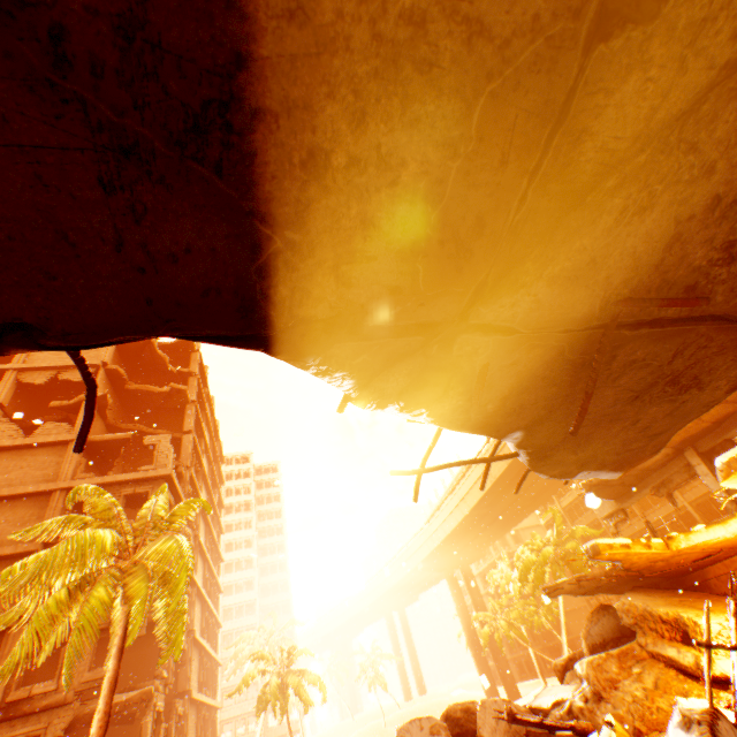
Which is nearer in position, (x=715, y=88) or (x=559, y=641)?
(x=715, y=88)

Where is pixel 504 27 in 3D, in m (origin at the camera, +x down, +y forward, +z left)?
(-0.73, 0.78, -0.29)

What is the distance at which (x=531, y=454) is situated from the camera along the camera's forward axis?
251 cm

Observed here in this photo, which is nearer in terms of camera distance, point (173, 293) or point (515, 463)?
point (173, 293)

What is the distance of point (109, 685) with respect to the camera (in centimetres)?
1027

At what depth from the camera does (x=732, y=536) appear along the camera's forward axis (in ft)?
30.2

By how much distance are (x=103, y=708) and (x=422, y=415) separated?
45.7 ft

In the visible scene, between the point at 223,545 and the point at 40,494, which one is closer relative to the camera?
the point at 40,494

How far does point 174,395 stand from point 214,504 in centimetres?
1434

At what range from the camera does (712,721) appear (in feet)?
8.84

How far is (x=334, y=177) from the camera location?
3.14 ft

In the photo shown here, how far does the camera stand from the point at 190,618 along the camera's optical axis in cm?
2472

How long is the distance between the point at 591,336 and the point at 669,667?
13.0 metres

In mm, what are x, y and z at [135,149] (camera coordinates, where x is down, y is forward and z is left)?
(-460, 772, 489)

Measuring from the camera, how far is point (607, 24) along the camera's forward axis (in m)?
0.82

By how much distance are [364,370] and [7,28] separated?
1.18 meters

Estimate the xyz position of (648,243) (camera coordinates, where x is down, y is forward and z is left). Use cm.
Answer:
(-45, 133, -102)

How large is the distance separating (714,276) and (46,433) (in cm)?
2926

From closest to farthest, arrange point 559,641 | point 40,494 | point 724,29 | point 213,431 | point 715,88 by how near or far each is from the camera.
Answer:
point 724,29 < point 715,88 < point 40,494 < point 213,431 < point 559,641

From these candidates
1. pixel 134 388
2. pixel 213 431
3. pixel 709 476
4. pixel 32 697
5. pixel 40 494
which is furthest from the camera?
pixel 213 431

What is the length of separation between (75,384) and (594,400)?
108 ft

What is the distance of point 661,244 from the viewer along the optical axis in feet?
4.47

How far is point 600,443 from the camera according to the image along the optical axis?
104 inches
